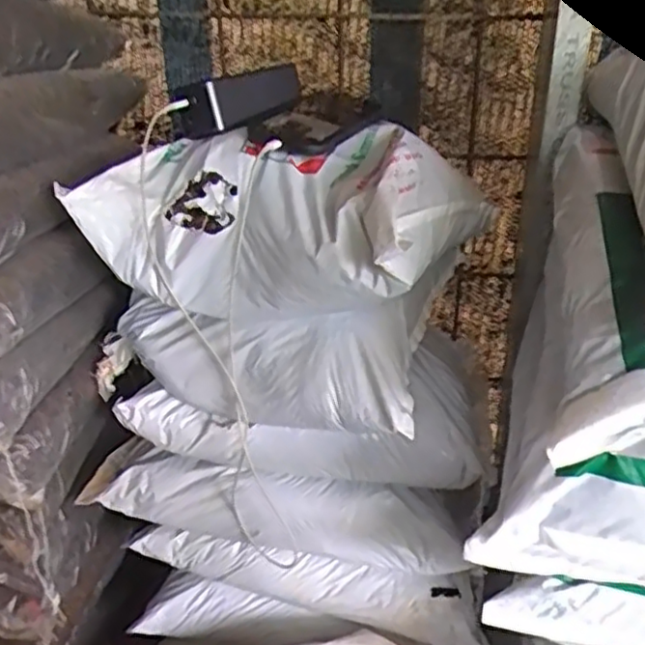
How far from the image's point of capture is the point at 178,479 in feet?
2.38

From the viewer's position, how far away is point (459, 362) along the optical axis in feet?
3.05

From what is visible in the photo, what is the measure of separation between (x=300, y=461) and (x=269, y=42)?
47.2 centimetres

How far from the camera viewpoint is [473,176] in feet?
2.65

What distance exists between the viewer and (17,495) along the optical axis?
0.60m

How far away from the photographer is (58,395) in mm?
677

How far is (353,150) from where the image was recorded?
651 millimetres

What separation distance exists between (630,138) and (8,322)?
0.52 m

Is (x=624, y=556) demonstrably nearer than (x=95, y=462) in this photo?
Yes

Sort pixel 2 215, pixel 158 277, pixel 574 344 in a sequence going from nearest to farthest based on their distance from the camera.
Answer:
1. pixel 574 344
2. pixel 2 215
3. pixel 158 277

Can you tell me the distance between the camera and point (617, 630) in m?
0.53

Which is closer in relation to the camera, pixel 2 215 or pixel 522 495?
pixel 522 495

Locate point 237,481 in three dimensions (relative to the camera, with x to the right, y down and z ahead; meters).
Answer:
(-0.087, 0.162, 0.698)

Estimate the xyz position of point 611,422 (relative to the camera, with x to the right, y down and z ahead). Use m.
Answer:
(0.177, 0.061, 0.418)

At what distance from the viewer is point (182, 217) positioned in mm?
639

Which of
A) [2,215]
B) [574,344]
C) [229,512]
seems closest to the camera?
[574,344]

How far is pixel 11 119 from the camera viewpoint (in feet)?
1.97

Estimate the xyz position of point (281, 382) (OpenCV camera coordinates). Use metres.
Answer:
(-0.038, 0.056, 0.632)

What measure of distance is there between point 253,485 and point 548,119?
470mm

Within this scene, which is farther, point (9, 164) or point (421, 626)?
point (421, 626)

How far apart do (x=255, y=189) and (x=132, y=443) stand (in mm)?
351

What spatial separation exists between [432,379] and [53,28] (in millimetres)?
520

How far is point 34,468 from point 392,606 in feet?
1.30
